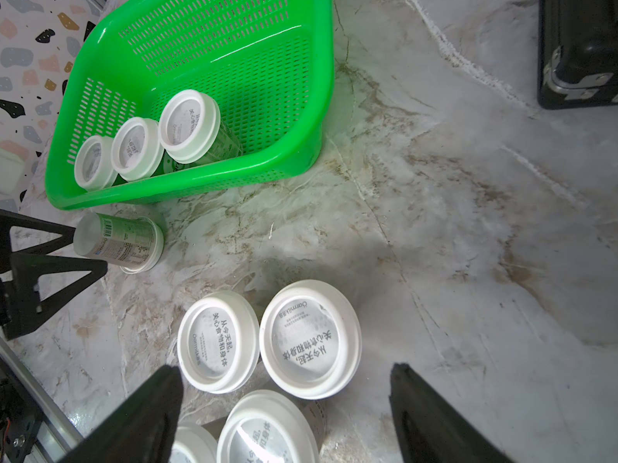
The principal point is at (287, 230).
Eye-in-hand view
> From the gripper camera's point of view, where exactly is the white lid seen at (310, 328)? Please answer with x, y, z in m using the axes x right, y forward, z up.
(0.017, 0.181, -0.064)
